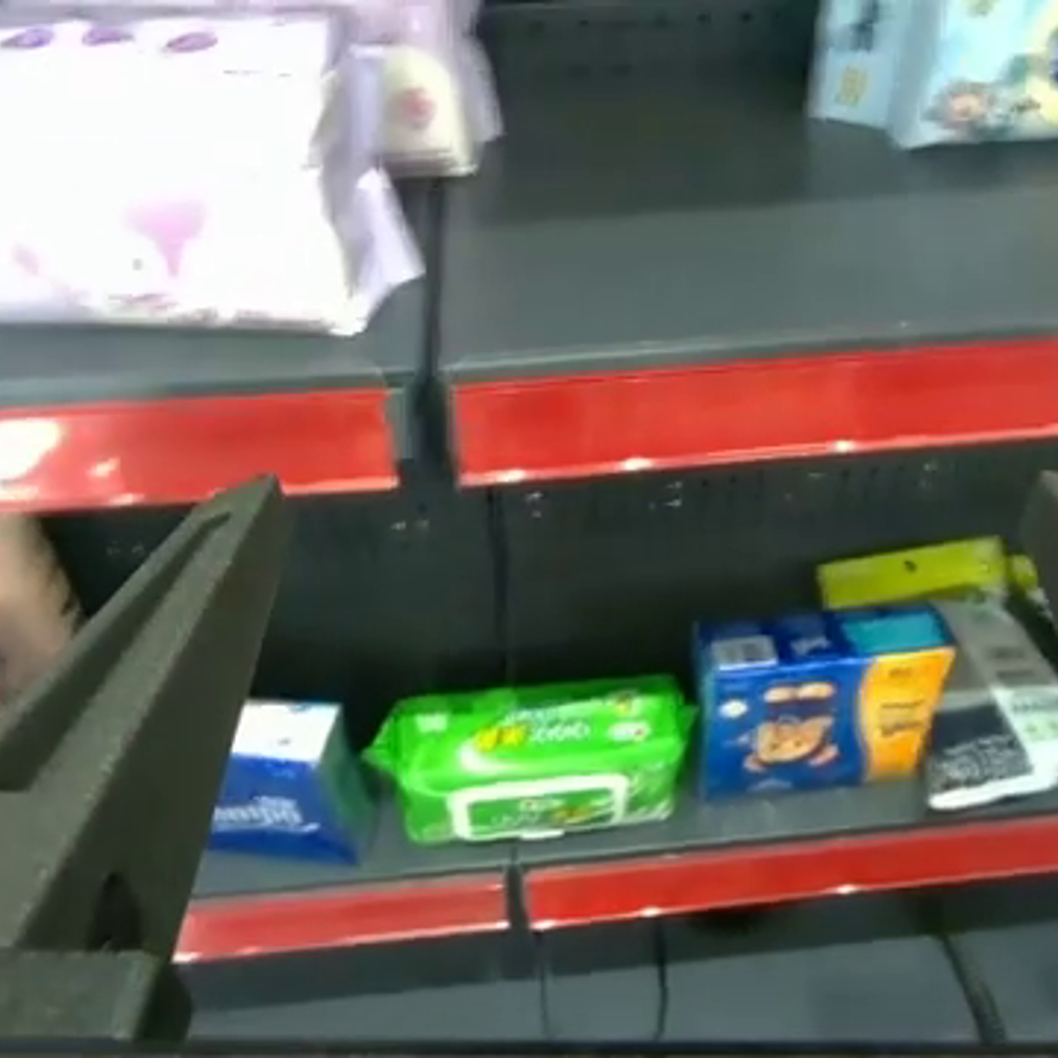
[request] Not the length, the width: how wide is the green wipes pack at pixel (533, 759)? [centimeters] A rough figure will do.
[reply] About 11 centimeters across.
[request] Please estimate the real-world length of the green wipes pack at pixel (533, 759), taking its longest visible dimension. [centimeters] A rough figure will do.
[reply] About 20 centimeters, I think.
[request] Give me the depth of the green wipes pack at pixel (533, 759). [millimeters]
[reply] 621 millimeters or so.
